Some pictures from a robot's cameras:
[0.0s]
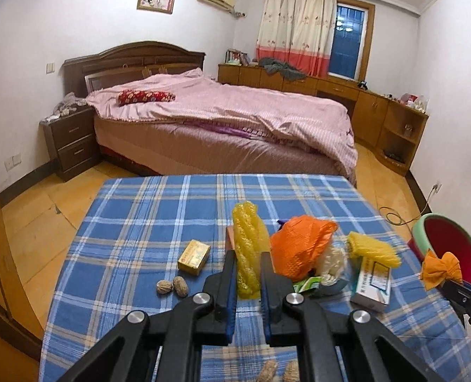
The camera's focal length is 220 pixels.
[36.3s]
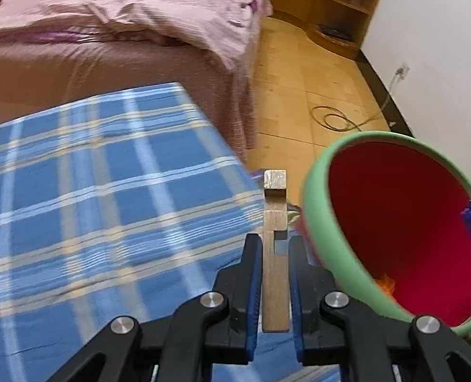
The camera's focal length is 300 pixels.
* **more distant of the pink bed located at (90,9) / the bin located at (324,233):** the pink bed
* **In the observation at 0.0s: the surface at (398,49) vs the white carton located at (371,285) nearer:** the white carton located at (371,285)
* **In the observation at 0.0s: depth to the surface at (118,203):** 1.2 feet
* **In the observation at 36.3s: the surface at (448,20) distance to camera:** 3.0 feet
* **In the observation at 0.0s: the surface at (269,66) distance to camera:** 9.6 feet
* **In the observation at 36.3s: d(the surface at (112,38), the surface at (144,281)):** 2.4 feet
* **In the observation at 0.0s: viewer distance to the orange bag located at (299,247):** 0.7 feet
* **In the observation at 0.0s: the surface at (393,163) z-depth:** 6.7 feet
